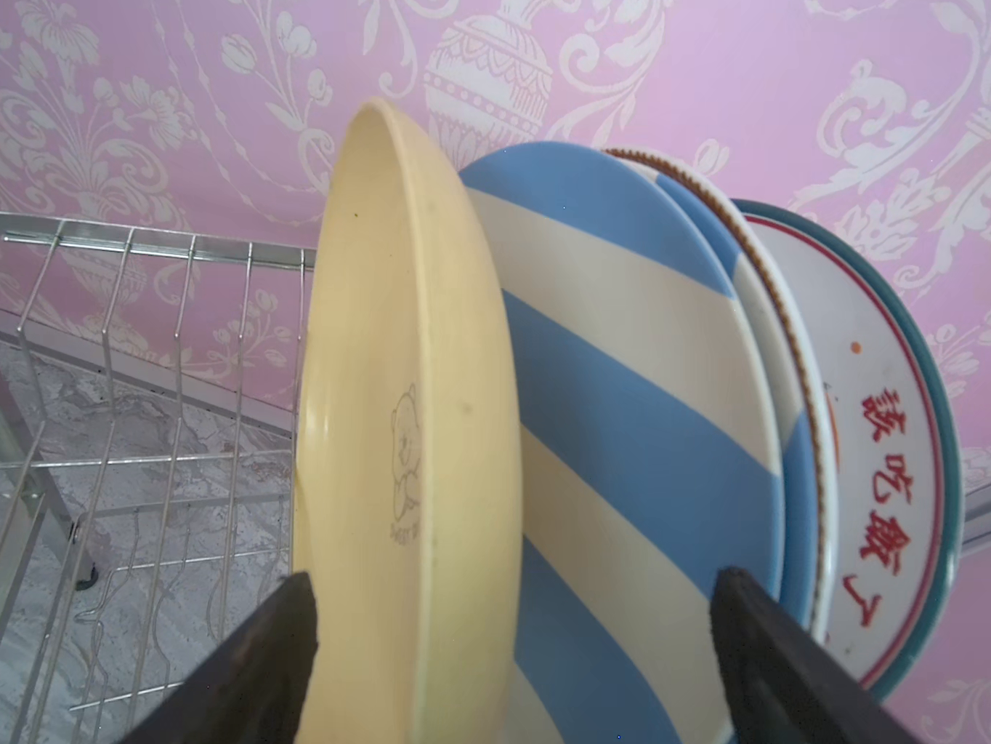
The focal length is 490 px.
For the fingertips to meet the blue-white striped plate seen at (626,377), what sideways, vertical and forward/back shift is required? (in cm) -> right: 3.4 cm, up: 1.1 cm, forward: 5.5 cm
How close are the fingertips to the racked sunburst plate seen at (883,436), distance-wise? (in cm) -> 13.5 cm
